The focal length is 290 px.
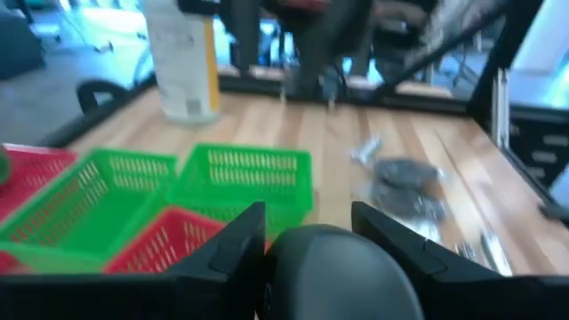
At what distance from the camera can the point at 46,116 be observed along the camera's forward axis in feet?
7.310

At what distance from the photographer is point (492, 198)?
0.408 metres

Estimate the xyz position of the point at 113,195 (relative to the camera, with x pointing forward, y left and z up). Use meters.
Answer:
(0.371, 0.224, -0.042)

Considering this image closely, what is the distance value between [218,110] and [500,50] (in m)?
0.545

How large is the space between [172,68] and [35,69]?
11.637ft

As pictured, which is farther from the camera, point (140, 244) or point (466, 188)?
point (466, 188)

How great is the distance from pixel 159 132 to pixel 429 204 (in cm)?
44.6

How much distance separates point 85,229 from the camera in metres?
0.324

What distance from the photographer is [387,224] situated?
85 millimetres

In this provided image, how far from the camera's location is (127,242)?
25.7 cm

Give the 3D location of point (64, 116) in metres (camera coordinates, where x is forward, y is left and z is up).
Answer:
(2.229, 1.737, 0.360)

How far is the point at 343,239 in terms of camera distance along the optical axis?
63 millimetres

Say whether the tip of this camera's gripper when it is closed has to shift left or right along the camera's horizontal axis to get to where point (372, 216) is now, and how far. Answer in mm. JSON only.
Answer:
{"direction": "right", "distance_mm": 17}

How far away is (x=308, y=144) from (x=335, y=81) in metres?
0.224

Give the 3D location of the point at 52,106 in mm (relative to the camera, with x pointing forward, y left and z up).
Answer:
(2366, 1947, 470)

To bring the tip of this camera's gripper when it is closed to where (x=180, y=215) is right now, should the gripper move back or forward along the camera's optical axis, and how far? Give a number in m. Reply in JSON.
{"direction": "forward", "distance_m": 0.173}

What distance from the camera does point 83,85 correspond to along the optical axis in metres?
0.563

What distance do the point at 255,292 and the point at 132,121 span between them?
1.779ft

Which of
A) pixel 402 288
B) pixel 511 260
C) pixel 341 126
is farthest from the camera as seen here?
pixel 341 126

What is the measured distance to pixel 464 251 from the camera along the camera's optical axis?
0.329 metres

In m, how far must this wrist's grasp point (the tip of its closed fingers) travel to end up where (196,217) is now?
0.197

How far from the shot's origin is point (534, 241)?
348 mm

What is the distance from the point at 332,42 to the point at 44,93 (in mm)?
3249

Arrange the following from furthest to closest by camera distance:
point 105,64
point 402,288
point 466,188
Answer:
point 105,64
point 466,188
point 402,288

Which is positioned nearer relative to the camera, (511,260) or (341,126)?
(511,260)

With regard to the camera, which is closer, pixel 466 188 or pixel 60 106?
pixel 466 188

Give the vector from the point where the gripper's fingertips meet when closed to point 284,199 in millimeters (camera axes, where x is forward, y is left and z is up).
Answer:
(276, 12, -30)
